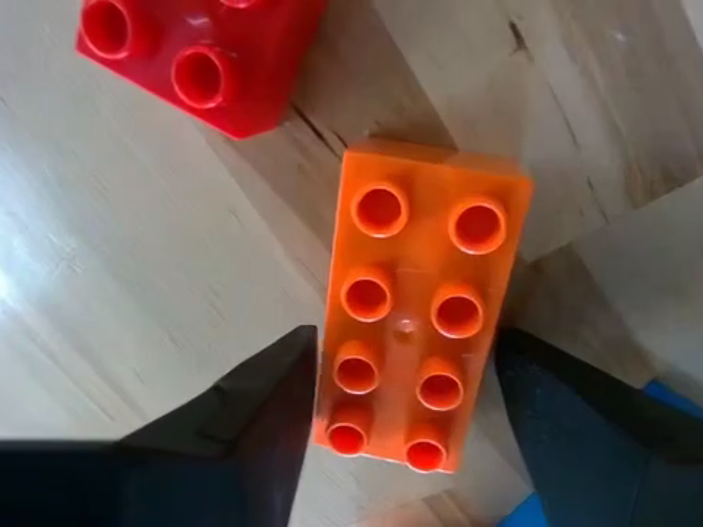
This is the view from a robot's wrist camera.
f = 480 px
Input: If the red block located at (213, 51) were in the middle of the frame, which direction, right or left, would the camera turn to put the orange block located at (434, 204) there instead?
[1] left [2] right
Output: 2
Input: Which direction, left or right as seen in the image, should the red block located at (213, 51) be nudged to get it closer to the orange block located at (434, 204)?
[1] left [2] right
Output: 2
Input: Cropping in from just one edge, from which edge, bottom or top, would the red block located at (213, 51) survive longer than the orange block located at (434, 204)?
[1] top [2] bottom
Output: 2
